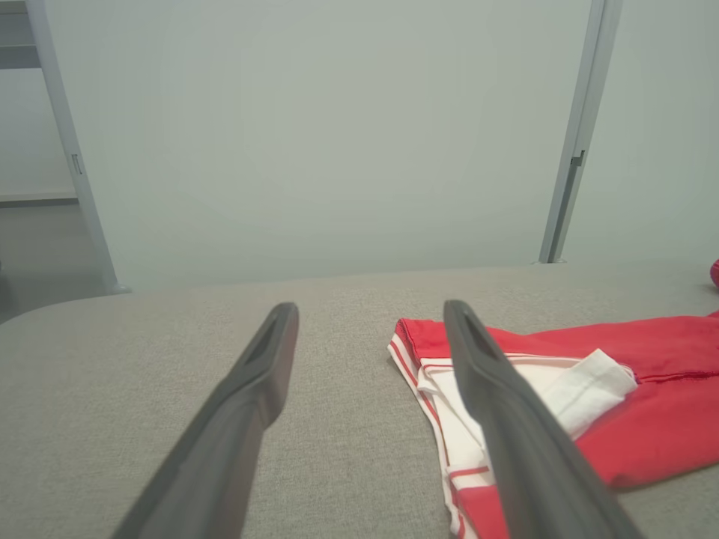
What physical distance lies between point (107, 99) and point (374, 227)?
527 mm

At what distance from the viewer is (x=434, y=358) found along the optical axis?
0.282 metres

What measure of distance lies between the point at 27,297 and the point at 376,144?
1453 millimetres

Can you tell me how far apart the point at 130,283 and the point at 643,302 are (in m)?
0.893

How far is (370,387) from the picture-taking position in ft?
0.934

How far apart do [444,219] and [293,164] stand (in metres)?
0.342

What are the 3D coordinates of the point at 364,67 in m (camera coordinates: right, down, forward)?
(0.010, -0.368, 0.679)

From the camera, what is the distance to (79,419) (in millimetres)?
264

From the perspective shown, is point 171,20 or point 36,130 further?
point 36,130

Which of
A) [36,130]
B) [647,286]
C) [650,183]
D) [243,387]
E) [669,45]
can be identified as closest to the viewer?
[243,387]

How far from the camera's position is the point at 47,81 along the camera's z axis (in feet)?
2.032

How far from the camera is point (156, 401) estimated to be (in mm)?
278

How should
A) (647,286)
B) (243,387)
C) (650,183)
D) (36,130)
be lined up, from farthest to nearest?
(36,130), (650,183), (647,286), (243,387)

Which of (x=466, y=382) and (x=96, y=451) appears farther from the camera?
(x=96, y=451)

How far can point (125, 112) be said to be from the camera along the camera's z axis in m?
0.656

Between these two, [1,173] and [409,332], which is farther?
[1,173]

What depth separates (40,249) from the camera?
1.796 m

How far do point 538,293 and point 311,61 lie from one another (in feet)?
1.798

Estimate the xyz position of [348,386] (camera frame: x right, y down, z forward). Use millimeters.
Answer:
(-8, 93, 287)

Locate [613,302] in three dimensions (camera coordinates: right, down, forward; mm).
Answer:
(299, 38, 412)

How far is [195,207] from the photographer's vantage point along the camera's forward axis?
28.95 inches

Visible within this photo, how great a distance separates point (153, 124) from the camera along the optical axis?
0.669 meters

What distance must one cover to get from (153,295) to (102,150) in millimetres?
384
